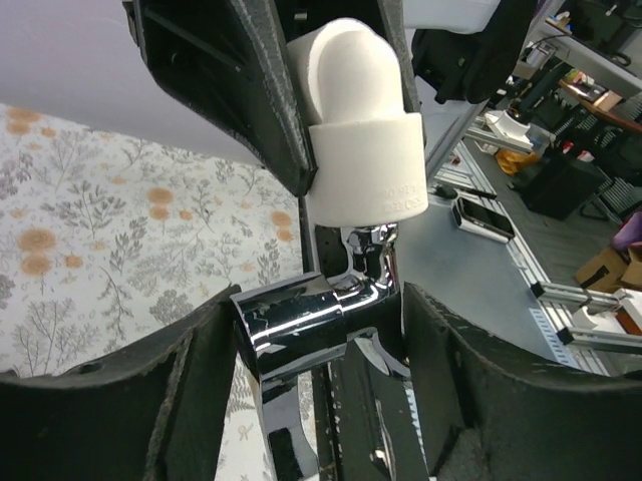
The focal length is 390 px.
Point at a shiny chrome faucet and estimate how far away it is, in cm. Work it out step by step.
Pixel: (297, 323)
Edge pixels: (246, 365), (403, 342)
Size in the image = √((403 - 246)² + (365 - 342)²) = 159 px
Physical size ≈ 5.2 cm
Distance from the camera = focal length · physical size / size in the image = 390 · 5.2 / 159 = 12.8 cm
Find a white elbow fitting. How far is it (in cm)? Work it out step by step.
Pixel: (366, 140)
Edge pixels: (309, 128), (419, 114)
Size in the image = √((419 - 309)² + (128 - 114)²) = 111 px
Physical size ≈ 3.2 cm
Distance from the camera = focal length · physical size / size in the image = 390 · 3.2 / 111 = 11.2 cm
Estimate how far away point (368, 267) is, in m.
0.127
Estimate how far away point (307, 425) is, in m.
0.470
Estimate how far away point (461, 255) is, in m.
0.835
